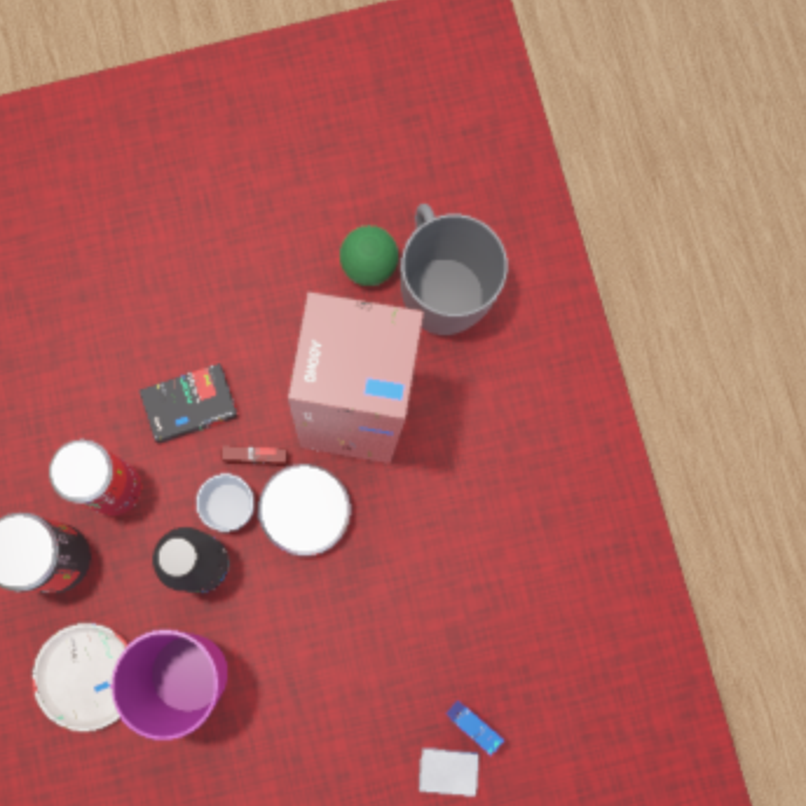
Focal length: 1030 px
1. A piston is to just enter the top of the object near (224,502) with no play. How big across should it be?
2 inches
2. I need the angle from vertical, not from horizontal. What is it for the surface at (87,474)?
90°
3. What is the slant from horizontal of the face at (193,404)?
0°
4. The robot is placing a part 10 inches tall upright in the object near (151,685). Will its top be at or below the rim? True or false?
false
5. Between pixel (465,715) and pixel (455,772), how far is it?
3 inches
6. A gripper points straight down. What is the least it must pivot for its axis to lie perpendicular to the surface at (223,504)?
1°
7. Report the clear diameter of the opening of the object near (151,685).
3 inches
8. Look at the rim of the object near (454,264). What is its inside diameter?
4 inches
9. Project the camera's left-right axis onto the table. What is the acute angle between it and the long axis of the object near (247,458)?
2°
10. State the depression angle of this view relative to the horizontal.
78°
